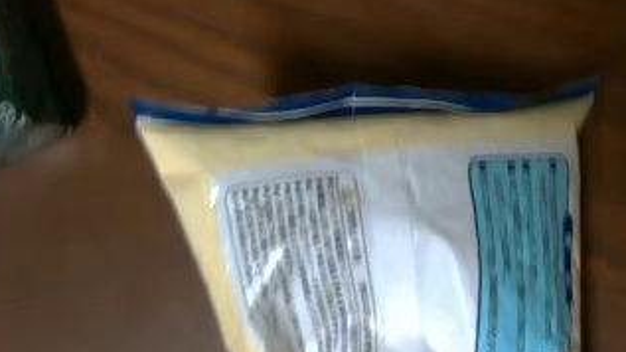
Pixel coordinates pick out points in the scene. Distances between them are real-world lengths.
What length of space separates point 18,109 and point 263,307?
0.113 metres

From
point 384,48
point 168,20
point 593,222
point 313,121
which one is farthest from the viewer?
point 168,20

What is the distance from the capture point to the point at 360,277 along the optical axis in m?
0.173

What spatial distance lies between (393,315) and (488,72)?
0.093 meters

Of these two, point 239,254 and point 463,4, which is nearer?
point 239,254

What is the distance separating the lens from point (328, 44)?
9.06 inches

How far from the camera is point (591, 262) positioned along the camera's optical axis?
0.664 feet

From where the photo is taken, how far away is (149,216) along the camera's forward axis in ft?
0.794

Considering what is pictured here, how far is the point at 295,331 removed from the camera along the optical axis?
0.175 meters

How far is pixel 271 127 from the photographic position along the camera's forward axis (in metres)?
0.173

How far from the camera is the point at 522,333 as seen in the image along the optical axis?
0.575ft

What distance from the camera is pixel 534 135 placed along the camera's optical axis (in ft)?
0.576

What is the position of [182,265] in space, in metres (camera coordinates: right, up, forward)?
(-0.046, -0.033, 0.237)

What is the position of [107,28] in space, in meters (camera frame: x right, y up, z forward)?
(-0.072, 0.052, 0.251)

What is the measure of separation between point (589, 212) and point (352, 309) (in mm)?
90

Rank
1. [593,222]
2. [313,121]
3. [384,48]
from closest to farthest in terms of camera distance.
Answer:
[313,121], [593,222], [384,48]

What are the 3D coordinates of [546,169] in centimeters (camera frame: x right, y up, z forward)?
(6.6, 0.2, 17.4)

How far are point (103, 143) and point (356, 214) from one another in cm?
11.7

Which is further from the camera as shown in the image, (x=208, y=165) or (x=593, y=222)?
(x=593, y=222)

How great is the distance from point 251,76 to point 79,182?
7.5 cm

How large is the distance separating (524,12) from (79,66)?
0.525 ft

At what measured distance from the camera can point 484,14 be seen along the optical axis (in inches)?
8.57

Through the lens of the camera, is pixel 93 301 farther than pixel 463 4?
Yes
